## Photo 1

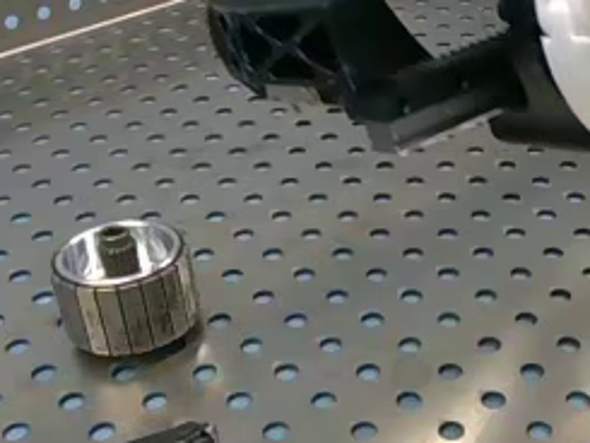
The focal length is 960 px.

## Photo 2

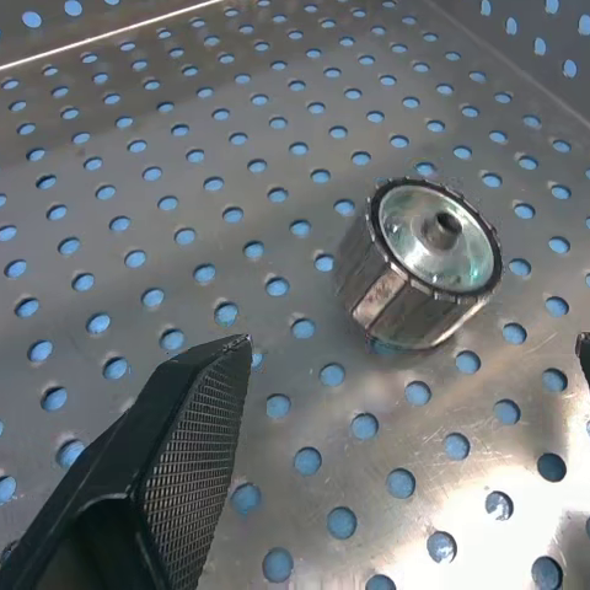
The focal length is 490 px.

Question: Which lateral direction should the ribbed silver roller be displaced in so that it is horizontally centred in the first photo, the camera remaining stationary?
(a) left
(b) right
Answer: (b) right

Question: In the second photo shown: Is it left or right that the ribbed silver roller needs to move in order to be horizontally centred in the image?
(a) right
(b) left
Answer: (b) left

